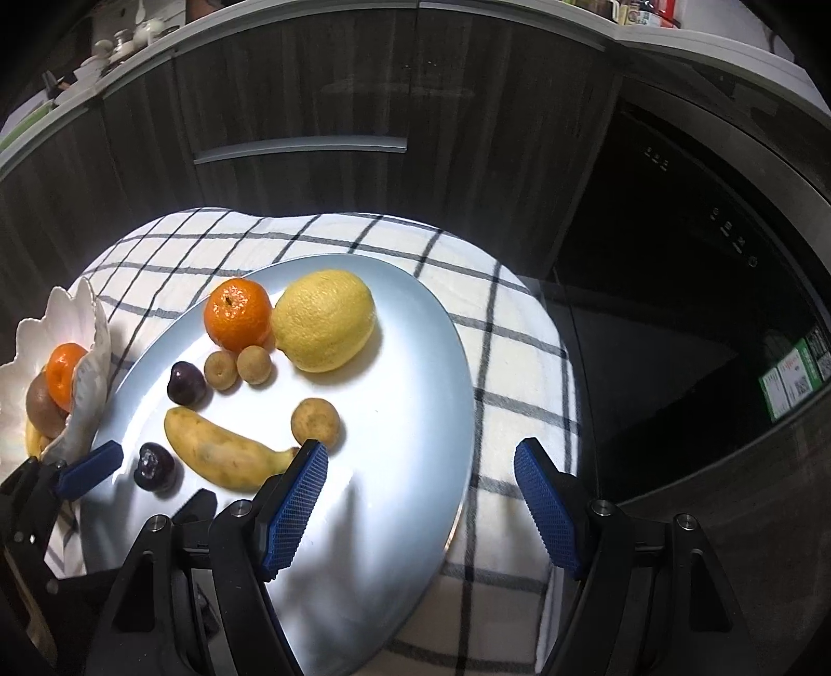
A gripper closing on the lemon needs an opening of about 58mm.
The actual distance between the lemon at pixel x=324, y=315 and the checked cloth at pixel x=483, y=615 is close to 176mm.
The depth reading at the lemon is 155mm.
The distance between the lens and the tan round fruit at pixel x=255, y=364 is 170mm.
